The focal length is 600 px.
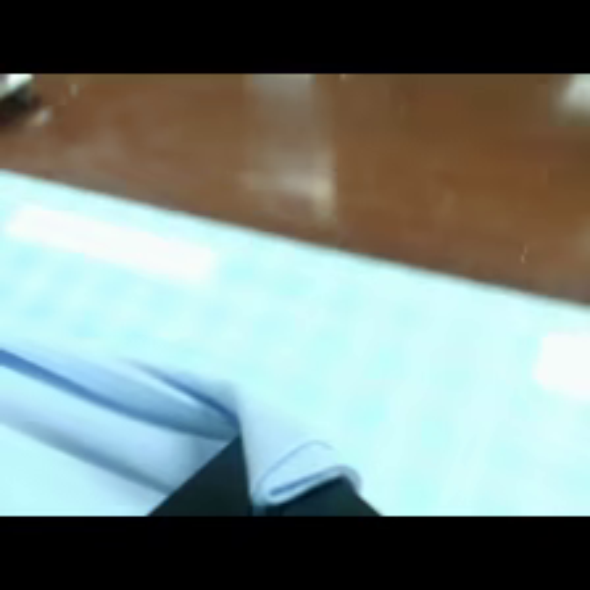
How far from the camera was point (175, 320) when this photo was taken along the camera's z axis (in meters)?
0.72

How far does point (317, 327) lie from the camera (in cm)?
70.2

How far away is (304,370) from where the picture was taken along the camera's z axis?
2.198ft

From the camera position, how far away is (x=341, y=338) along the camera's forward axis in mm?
691

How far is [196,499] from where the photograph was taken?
13.8 cm

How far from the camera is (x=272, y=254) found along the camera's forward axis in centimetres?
77.2
